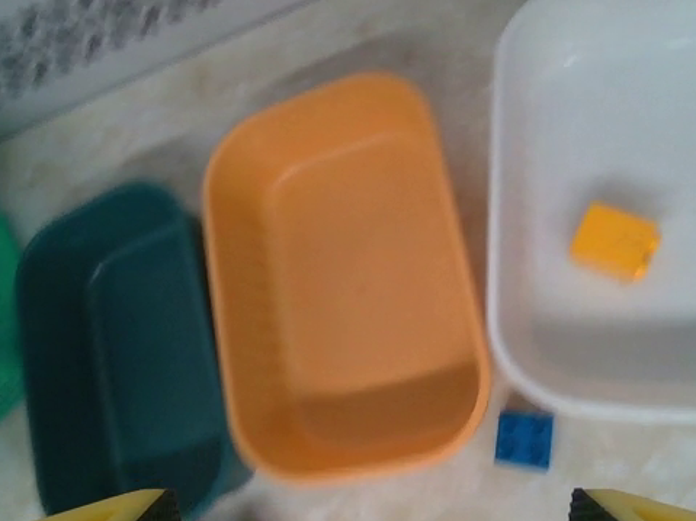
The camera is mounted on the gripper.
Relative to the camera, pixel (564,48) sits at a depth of 366 millimetres.
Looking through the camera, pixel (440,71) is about 423 millimetres away.
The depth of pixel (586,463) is 326 millimetres.
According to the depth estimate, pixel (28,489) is 486 millimetres from the camera.
